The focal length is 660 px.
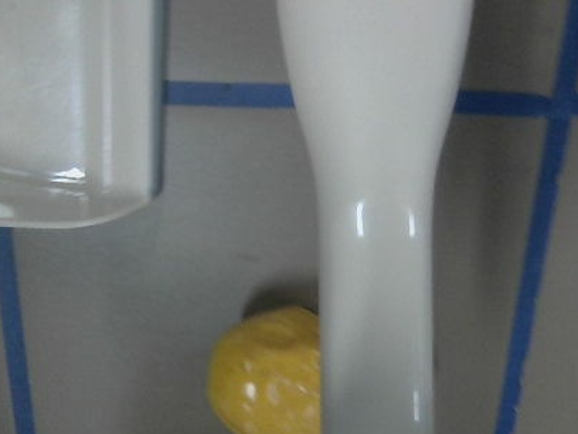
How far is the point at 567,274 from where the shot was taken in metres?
0.289

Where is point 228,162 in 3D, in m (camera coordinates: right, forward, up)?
(-0.025, 0.281, 0.023)

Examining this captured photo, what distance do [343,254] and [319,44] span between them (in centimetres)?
4.2

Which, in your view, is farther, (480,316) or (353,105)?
(480,316)

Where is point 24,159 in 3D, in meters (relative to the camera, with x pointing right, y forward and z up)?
(-0.108, 0.278, 0.023)

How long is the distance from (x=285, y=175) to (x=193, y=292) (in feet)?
0.228

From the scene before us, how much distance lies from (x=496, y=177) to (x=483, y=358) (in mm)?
87

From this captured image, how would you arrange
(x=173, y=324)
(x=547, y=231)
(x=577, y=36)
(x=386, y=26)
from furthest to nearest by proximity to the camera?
(x=173, y=324)
(x=547, y=231)
(x=577, y=36)
(x=386, y=26)

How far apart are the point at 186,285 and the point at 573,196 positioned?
175mm

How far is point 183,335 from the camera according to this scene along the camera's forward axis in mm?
307

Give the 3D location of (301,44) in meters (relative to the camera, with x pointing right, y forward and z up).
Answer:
(0.002, 0.133, 0.034)

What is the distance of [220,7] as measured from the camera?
0.263m

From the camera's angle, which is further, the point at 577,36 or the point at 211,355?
the point at 211,355

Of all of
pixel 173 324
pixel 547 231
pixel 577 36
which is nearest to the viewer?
pixel 577 36

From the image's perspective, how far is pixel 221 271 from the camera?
0.296 meters

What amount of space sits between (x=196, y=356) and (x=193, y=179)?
0.281 feet

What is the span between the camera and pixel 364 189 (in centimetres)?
13.1

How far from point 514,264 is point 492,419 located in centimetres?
8.1

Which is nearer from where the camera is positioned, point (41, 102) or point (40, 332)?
point (41, 102)

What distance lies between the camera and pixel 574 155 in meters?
0.274

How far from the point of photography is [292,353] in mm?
269

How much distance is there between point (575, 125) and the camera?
0.270 metres

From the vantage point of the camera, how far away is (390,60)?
0.423ft
